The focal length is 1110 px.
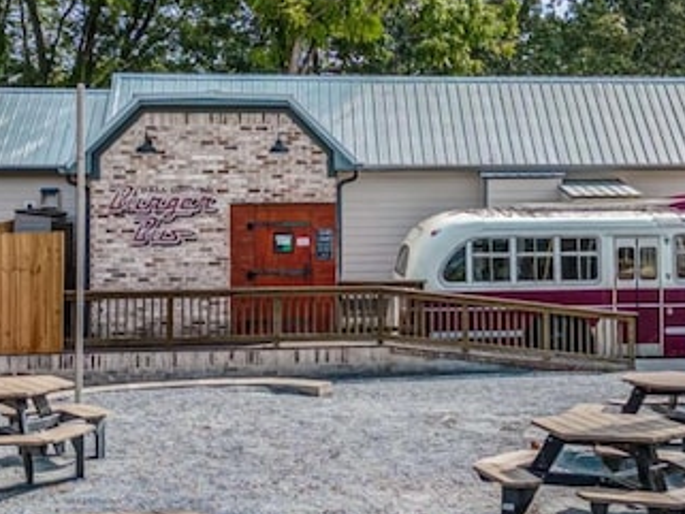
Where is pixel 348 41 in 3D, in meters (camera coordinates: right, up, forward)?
(0.19, 6.44, 32.69)

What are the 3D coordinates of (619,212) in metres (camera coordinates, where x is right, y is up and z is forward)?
(4.75, 0.76, 18.71)

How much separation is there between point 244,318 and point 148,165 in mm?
3165

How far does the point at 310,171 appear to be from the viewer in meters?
18.8

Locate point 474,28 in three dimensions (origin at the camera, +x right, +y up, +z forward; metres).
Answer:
(3.72, 6.41, 30.54)

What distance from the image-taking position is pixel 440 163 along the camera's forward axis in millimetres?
22549

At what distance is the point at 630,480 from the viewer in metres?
9.22

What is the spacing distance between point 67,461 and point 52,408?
558 millimetres

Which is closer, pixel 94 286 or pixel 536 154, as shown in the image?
pixel 94 286

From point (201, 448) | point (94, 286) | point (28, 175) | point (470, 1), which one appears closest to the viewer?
point (201, 448)

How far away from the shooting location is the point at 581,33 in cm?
3449

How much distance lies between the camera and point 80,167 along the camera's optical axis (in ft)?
37.3

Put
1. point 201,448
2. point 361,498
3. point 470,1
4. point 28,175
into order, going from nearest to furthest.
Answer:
point 361,498
point 201,448
point 28,175
point 470,1

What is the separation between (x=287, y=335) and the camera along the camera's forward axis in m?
16.3

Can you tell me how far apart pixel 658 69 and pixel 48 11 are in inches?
761

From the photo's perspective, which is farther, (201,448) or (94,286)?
(94,286)

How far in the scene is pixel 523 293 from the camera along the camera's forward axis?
18.1 meters

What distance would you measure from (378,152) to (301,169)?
4.22 m

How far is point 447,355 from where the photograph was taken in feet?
54.3

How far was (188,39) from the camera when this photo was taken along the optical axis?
33231 mm

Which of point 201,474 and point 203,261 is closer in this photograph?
point 201,474

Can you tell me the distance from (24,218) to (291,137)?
4917 mm

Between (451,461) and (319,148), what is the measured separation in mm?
9248
